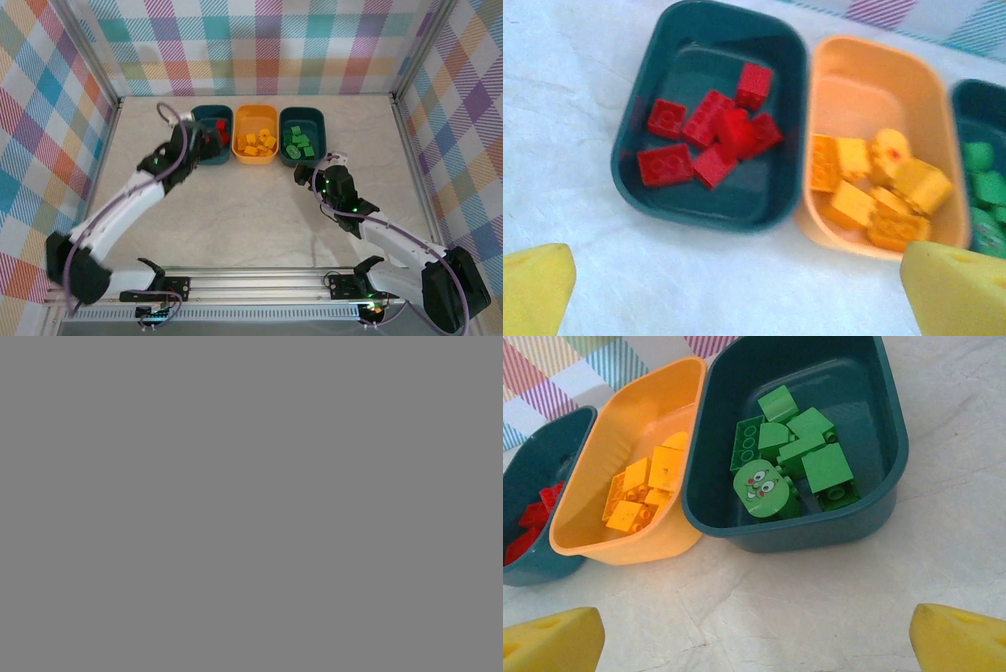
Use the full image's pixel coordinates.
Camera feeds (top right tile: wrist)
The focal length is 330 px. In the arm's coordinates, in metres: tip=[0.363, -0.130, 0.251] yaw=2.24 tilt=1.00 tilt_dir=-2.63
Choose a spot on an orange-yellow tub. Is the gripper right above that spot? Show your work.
Orange-yellow tub: at (865, 94)
Where the gripper would land: (673, 306)
Error right in the picture: about 0.227 m
Error up in the picture: about 0.250 m
Picture right, in the arm's axes = (cos(yaw), sin(yaw)) = (cos(2.24), sin(2.24)) = (-0.620, 0.784)
Picture up, in the arm's axes = (-sin(yaw), cos(yaw)) = (-0.784, -0.620)
Move = error right * picture right + error up * picture up = 0.227 * (-0.620, 0.784) + 0.250 * (-0.784, -0.620) = (-0.337, 0.023) m
Goal = tip + move = (0.363, -0.130) + (-0.337, 0.023) = (0.026, -0.107) m
Distance to move = sqrt((-0.337)^2 + 0.023^2) = 0.338 m
Lined up (within 0.02 m)? 0.338 >= 0.02, so no
